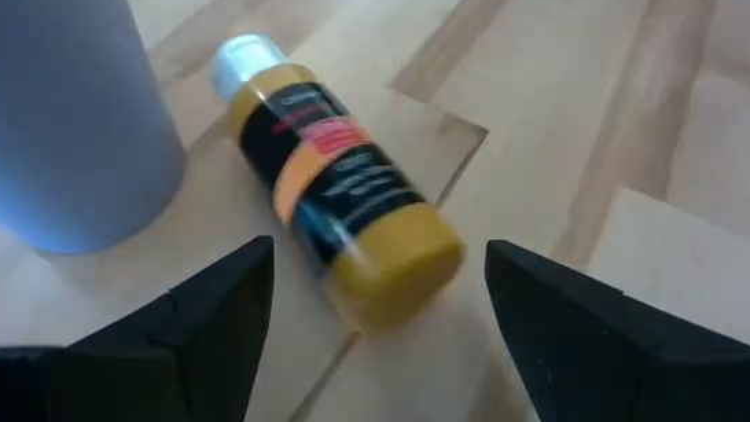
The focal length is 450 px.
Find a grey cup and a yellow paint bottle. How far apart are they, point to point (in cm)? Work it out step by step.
Grey cup: pixel (21, 79), depth ≈ 8.6 cm
Yellow paint bottle: pixel (337, 195), depth ≈ 10.5 cm
Difference across the image ≈ 6.6 cm
Depth difference = 10.5 - 8.6 = 1.9 cm
Total distance = sqrt(difference across the image^2 + depth difference^2) = sqrt(6.6^2 + 1.9^2) = 6.9 cm
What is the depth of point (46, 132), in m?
0.097
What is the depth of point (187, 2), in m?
0.215
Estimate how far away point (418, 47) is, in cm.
18.7
